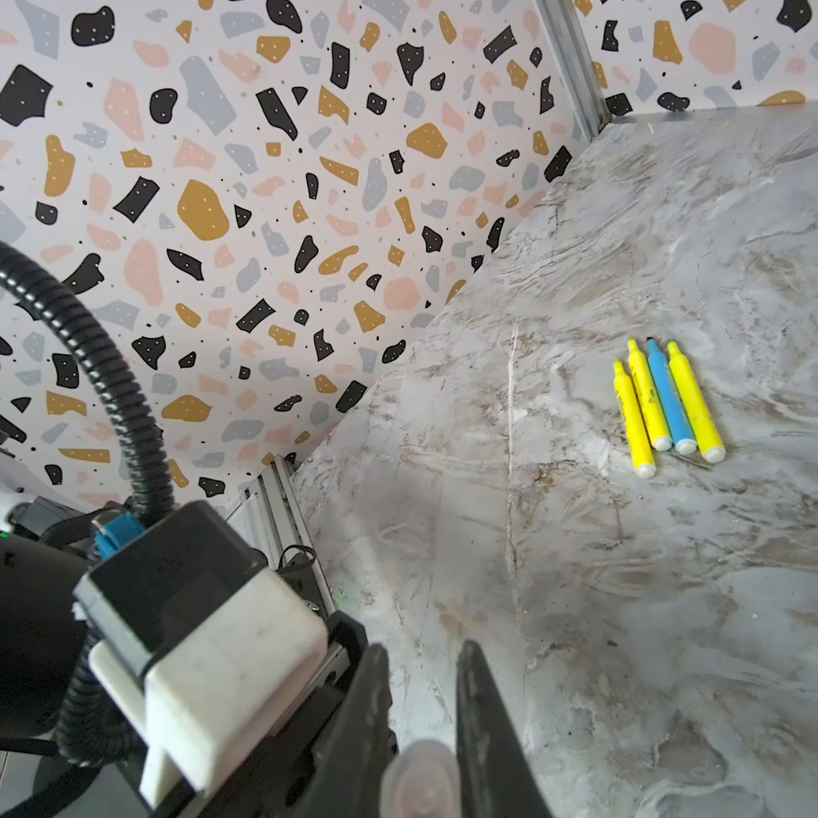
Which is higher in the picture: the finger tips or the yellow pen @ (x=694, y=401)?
the yellow pen @ (x=694, y=401)
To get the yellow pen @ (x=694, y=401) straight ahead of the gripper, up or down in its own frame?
down
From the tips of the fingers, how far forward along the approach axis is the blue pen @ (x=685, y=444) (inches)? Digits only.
9.6
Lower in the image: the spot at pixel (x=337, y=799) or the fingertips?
the spot at pixel (x=337, y=799)
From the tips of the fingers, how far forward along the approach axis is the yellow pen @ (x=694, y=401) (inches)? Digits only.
10.6
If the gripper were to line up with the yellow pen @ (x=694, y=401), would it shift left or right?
right
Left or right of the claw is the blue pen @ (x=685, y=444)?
right
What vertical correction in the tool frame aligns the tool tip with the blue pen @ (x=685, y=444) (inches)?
down by 3.9
